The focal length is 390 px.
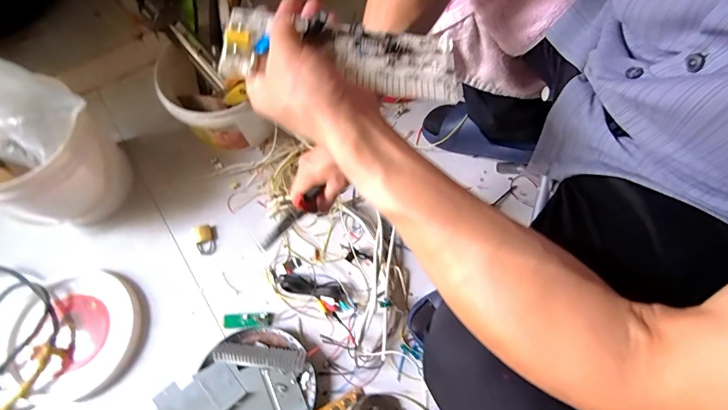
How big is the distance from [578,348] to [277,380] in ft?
1.855

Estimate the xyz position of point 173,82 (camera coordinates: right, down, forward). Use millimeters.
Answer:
(-379, -243, 770)

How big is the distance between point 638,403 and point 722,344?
4.8cm

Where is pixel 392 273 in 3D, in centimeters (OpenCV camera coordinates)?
(5.3, 12.8, 72.5)

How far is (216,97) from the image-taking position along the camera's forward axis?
2.436 feet

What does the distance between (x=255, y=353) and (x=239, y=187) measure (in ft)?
1.093

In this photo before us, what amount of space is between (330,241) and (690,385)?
61.7cm

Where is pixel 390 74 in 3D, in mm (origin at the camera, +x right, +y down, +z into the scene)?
(22, -109, 323)

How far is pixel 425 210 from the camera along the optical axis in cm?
25.0

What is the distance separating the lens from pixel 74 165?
2.053 ft

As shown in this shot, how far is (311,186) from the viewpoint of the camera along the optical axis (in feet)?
1.673

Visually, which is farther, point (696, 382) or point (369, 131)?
point (369, 131)

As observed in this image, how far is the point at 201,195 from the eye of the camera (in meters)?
0.794

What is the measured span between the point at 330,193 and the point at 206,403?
1.355 feet

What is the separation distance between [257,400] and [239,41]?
1.861 ft

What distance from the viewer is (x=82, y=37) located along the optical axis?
0.849 metres

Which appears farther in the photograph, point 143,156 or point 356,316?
point 143,156

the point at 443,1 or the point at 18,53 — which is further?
the point at 18,53

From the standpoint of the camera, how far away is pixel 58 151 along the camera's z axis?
597 mm

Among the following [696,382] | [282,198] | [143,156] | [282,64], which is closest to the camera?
[696,382]

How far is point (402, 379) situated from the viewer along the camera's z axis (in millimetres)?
670

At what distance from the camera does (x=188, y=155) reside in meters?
0.864

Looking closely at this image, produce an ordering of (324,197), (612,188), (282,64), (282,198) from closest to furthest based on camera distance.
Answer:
1. (282,64)
2. (612,188)
3. (324,197)
4. (282,198)
